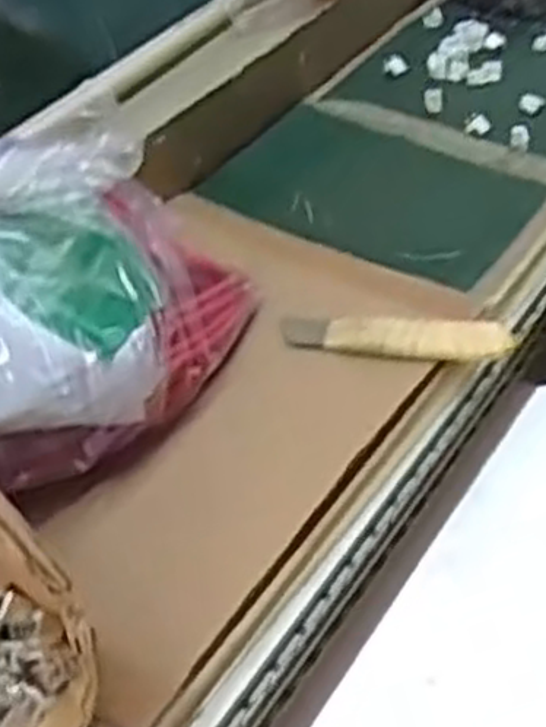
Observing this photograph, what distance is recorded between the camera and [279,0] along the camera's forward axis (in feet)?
3.59

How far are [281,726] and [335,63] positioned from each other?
453 mm

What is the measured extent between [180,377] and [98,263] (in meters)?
0.06

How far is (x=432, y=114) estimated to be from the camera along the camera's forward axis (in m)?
0.68

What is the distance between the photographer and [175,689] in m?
0.37

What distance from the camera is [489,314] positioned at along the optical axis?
20.86 inches

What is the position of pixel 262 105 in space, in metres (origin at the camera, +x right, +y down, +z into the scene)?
(-0.005, -0.150, 0.655)

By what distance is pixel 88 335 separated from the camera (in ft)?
1.39

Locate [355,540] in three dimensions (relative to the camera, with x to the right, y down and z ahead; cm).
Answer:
(3.4, 7.4, 43.6)

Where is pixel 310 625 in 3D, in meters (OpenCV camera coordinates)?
(0.014, 0.103, 0.410)

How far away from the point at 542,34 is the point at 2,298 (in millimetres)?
480

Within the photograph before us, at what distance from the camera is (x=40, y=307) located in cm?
42.5

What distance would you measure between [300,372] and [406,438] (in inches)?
2.44

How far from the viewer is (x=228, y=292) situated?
50.2 centimetres

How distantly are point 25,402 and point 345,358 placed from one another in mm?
154

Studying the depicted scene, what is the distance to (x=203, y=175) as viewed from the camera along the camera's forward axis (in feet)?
2.02

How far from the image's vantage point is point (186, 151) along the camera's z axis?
0.60 metres

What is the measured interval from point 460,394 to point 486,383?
0.02 metres
